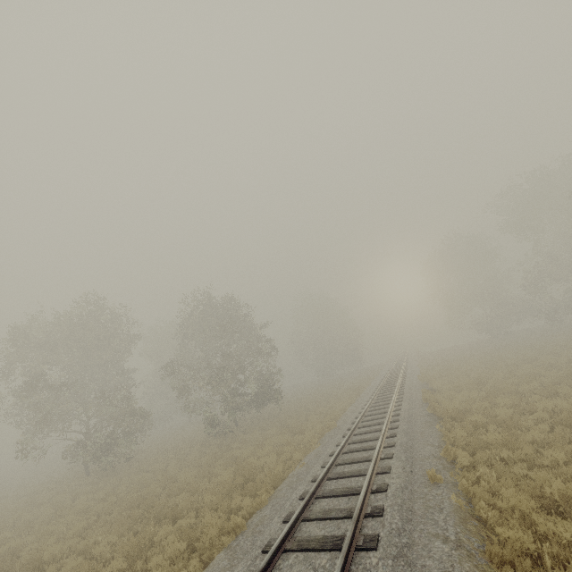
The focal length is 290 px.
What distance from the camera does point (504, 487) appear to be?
21.8 feet

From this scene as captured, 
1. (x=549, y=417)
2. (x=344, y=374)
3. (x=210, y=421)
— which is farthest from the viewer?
(x=344, y=374)

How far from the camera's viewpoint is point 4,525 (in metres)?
14.1

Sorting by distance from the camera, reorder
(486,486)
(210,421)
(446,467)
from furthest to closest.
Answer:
(210,421) → (446,467) → (486,486)

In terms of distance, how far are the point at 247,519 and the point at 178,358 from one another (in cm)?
1957

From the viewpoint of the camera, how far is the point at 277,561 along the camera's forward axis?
18.8 ft

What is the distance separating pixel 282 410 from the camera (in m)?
27.4

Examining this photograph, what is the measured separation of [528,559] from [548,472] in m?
3.04

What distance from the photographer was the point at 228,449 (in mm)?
18062

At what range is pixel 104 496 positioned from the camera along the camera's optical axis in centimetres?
1530

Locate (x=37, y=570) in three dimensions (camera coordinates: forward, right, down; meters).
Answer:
(8.67, -7.55, 8.63)

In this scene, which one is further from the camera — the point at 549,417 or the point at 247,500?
the point at 549,417

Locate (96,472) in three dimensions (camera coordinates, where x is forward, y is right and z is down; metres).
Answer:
(21.31, -14.15, 13.89)

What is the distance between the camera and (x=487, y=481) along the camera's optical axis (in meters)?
7.29

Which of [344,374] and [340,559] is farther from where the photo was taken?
[344,374]

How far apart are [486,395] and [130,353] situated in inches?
1062

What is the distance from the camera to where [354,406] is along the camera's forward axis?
20.5 m

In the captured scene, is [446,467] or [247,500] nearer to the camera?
[446,467]

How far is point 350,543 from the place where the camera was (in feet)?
17.9

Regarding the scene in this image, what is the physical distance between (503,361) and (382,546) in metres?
22.7

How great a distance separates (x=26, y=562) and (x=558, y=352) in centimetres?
3034

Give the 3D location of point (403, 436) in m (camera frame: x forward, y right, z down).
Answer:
(11.03, 4.53, 5.81)
